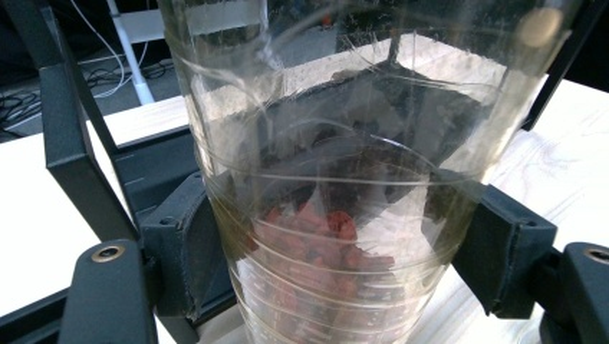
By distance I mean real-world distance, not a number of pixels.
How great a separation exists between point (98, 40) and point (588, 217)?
85.47 inches

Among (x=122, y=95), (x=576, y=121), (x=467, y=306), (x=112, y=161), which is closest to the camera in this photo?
(x=467, y=306)

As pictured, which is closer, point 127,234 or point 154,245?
point 154,245

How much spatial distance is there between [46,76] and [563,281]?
179 millimetres

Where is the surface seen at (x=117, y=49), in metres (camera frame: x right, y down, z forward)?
(-1.080, -0.707, 1.778)

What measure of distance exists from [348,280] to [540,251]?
0.138 feet

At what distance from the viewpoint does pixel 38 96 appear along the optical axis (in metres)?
1.682

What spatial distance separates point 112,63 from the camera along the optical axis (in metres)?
1.852

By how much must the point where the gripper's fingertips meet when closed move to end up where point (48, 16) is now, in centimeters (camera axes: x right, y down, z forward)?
(-17.1, -10.5, 8.1)

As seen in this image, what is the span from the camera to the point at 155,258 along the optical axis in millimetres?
67

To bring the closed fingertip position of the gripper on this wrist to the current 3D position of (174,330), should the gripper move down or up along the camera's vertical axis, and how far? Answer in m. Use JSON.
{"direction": "down", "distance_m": 0.075}

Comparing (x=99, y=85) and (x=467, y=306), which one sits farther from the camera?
(x=99, y=85)

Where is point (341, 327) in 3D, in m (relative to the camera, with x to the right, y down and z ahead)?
(0.009, 0.038, 0.076)

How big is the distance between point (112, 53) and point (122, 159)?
6.161ft

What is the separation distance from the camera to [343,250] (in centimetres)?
6.3

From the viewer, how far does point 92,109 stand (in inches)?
10.31

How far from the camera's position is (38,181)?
281mm

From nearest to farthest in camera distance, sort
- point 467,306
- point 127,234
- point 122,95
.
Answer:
point 127,234
point 467,306
point 122,95

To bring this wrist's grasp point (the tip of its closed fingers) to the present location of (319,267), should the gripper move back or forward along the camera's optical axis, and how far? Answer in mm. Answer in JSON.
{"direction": "back", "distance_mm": 48}

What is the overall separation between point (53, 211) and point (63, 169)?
22.1 centimetres

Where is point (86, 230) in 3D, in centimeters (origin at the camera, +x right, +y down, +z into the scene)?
(-16.9, 4.5, 23.9)

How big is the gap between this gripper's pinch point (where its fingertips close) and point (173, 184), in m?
0.193

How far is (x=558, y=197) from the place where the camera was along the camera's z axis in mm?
268

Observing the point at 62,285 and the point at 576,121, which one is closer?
the point at 62,285

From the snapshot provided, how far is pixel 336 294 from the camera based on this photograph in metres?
0.069

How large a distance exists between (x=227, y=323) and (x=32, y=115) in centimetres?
198.6

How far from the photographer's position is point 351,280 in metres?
0.067
